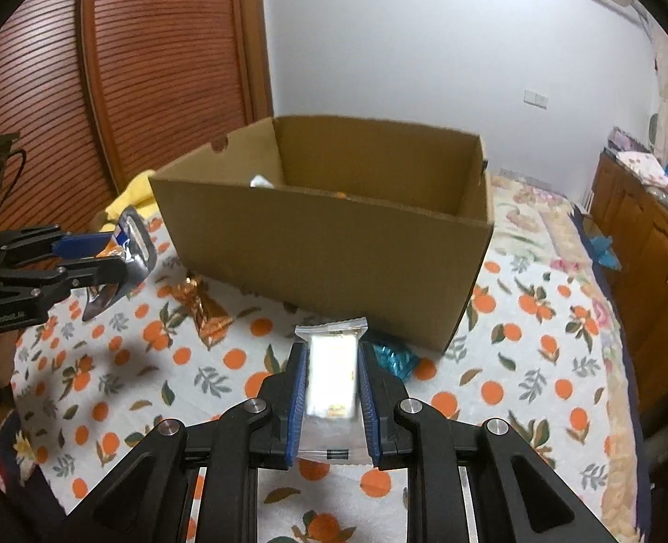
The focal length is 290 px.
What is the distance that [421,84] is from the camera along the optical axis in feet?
5.109

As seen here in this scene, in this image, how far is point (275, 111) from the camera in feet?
6.838

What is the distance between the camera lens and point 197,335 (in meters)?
0.241

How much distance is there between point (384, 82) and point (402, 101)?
0.600 ft

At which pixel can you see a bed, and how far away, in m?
[533,211], 0.935 m

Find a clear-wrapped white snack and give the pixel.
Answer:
[331, 378]

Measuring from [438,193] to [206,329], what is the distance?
0.325 metres

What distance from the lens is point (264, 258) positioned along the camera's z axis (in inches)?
9.21

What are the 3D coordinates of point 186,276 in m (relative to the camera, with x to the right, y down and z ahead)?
(-0.173, 0.005, 0.305)

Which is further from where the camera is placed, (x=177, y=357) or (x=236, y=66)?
(x=236, y=66)

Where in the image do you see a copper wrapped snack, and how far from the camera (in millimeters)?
(205, 311), 251 millimeters

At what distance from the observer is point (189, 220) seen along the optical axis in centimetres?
24.6

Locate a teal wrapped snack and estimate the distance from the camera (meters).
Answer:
(392, 357), 0.199 meters

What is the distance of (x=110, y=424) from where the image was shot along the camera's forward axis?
0.535 feet

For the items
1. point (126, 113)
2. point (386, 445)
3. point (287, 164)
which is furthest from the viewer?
point (126, 113)

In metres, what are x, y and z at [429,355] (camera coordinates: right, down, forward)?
(0.078, 0.068, 0.218)

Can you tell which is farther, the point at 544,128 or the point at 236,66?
the point at 544,128

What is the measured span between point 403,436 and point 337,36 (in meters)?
2.221

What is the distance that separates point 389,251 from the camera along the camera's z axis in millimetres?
175

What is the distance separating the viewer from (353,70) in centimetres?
165.5

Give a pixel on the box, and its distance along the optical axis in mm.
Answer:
(338,258), 197 mm

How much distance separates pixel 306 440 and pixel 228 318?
0.185m
